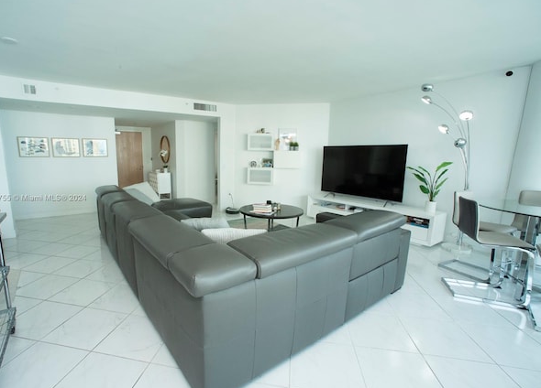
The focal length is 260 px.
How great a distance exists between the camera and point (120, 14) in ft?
6.99

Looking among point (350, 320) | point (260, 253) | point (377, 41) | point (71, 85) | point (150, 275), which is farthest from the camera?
point (71, 85)

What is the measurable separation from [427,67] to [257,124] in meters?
3.48

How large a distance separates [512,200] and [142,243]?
13.4 feet

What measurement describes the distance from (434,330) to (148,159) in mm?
8675

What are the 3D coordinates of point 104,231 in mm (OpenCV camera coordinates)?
(-2215, 498, 3424)

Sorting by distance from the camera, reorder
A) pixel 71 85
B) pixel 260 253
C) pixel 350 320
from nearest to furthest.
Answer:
pixel 260 253 < pixel 350 320 < pixel 71 85

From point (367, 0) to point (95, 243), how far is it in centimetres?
430

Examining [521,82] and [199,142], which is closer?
[521,82]

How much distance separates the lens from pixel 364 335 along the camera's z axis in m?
2.02

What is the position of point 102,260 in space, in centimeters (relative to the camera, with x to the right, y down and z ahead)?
(-210, 83, 319)

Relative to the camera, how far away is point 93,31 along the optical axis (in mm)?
2422

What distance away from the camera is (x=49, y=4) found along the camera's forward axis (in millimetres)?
1983

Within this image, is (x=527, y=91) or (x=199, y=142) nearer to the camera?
(x=527, y=91)

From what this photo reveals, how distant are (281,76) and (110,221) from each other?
117 inches

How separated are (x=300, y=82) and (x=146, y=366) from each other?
402cm

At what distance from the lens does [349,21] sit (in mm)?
2269

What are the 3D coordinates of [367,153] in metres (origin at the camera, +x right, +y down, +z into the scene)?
(1.75, -0.74, 4.85)

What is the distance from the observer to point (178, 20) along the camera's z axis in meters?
2.24

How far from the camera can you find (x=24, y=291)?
2.44 meters

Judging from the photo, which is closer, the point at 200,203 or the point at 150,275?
the point at 150,275

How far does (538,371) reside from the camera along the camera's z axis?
174cm

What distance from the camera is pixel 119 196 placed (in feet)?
10.1
